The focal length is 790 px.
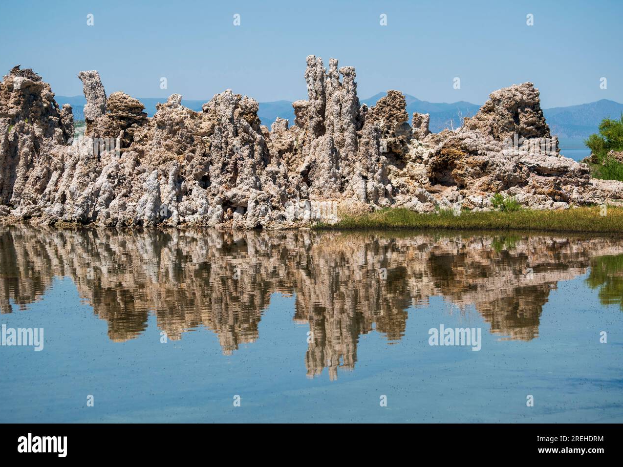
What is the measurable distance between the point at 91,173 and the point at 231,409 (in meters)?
38.6

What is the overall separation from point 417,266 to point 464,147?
1899 centimetres

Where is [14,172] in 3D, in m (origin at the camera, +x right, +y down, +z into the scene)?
(-20.55, -4.21, 54.64)

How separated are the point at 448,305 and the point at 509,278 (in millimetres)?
4634

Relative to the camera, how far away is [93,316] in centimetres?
2068

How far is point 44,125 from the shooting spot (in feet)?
196

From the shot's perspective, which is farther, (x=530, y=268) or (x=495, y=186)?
(x=495, y=186)

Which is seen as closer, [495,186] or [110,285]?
[110,285]

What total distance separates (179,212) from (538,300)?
2795cm

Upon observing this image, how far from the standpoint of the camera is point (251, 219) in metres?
43.2

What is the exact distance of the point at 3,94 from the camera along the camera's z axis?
59.6 metres

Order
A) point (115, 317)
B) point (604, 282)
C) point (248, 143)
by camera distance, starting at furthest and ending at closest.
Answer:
point (248, 143) > point (604, 282) > point (115, 317)

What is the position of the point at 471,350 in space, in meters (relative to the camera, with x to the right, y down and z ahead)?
(3.40, 2.50, 16.78)

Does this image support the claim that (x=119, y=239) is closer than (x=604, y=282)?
No

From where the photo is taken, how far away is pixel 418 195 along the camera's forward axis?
45131 millimetres

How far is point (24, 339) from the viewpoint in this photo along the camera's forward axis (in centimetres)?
1838

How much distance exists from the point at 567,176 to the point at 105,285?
29207mm

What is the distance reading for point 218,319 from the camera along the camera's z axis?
779 inches

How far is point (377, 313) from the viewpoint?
797 inches

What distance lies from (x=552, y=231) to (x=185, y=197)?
2082 centimetres

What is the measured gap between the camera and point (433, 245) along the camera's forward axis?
113 ft

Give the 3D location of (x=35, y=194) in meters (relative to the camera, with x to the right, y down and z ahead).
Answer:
(-18.33, -2.58, 52.45)

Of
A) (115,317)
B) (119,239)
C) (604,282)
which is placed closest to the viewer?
(115,317)
